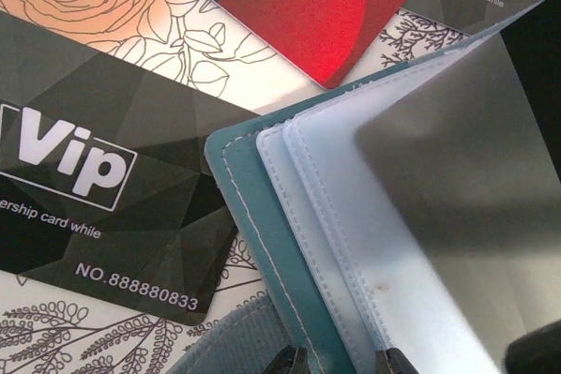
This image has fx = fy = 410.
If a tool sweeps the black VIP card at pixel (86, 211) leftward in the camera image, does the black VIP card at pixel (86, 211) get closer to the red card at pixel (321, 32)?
no
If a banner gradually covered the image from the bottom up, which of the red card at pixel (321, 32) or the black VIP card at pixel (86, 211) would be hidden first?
the black VIP card
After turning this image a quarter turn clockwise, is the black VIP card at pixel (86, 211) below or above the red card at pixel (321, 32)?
above
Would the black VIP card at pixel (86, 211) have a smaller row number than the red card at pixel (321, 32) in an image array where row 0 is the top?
no
